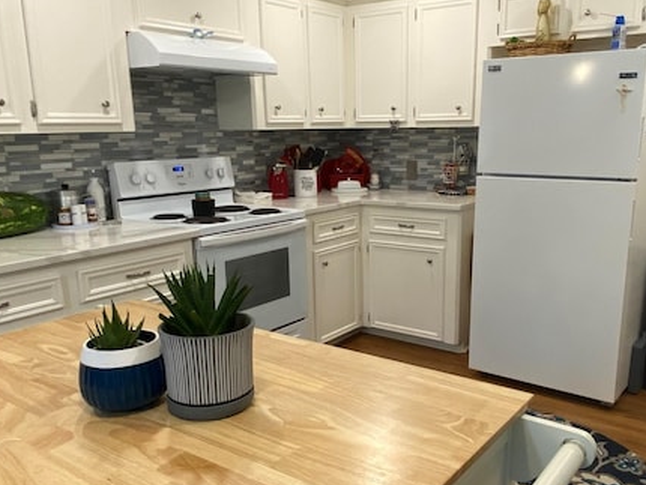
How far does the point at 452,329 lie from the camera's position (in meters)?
3.54

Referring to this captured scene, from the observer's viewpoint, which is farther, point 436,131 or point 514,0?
point 436,131

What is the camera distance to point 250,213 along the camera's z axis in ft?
10.6

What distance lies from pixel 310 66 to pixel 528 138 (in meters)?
1.53

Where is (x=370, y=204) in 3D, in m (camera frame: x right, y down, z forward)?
(0.30, -0.23, 3.74)

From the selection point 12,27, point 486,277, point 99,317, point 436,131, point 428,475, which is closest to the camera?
point 428,475

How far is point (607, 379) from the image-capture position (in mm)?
2782

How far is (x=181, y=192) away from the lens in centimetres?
342

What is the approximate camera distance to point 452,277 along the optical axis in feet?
11.4

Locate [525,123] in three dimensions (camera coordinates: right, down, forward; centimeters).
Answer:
(97, -56, 287)

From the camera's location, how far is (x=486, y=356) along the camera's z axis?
3.18m

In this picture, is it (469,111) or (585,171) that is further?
(469,111)

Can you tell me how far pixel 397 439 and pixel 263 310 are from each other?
7.23 ft

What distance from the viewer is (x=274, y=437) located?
0.94m

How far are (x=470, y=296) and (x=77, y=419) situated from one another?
2672mm

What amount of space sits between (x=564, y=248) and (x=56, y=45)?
2394 millimetres

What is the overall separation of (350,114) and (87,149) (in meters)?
1.75

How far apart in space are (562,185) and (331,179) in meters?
1.84

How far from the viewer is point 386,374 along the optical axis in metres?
1.18

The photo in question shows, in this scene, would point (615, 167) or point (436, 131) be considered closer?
point (615, 167)

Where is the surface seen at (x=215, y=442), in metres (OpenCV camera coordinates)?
(-0.16, 0.31, 0.93)

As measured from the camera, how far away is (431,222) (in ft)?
11.5

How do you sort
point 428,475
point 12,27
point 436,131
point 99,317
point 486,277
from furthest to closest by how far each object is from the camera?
point 436,131 > point 486,277 > point 12,27 > point 99,317 > point 428,475
